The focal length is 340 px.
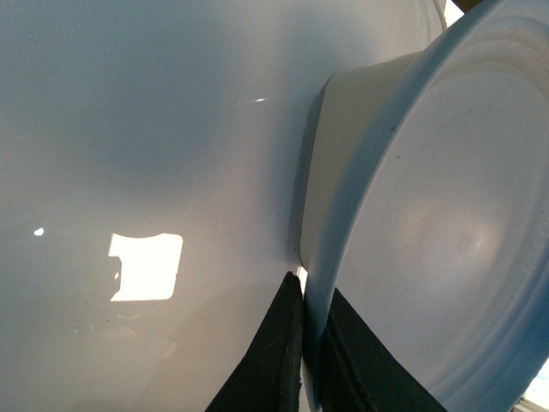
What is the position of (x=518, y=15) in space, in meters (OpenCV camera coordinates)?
(0.075, -0.060, 0.104)

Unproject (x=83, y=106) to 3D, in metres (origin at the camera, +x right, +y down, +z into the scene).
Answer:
(-0.153, -0.084, 0.274)

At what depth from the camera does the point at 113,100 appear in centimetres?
28.6

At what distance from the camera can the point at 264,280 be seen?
387mm

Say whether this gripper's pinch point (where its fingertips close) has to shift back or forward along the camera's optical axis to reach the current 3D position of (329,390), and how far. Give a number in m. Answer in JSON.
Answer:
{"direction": "back", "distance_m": 0.026}

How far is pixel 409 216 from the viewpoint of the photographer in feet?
0.425

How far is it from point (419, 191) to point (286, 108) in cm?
27.1

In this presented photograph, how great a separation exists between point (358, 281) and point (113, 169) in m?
0.242

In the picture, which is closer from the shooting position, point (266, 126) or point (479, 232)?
point (479, 232)

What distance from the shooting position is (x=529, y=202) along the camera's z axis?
7.05 inches

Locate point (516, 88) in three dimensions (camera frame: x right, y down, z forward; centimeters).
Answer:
(9.8, -4.9, 13.7)

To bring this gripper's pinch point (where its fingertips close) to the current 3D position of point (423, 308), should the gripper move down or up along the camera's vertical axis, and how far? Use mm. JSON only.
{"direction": "down", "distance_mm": 23}

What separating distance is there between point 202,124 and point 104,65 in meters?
0.094

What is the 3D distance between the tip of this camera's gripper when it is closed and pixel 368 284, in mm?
38

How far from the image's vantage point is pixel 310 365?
0.087 metres

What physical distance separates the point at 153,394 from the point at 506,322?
0.305m

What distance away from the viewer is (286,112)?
377mm

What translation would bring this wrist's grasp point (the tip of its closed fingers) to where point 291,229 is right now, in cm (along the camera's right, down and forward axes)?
(1.1, 0.1, 29.9)

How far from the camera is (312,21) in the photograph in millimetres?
381

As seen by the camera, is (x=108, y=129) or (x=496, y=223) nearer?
(x=496, y=223)

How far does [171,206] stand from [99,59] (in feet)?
0.443

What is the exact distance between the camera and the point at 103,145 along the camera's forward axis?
28.3 cm

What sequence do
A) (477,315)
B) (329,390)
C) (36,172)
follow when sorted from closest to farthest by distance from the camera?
(329,390) < (477,315) < (36,172)

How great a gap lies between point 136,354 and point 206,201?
157mm

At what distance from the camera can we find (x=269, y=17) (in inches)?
13.94

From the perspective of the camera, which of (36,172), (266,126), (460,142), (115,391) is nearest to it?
(460,142)

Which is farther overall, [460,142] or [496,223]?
[496,223]
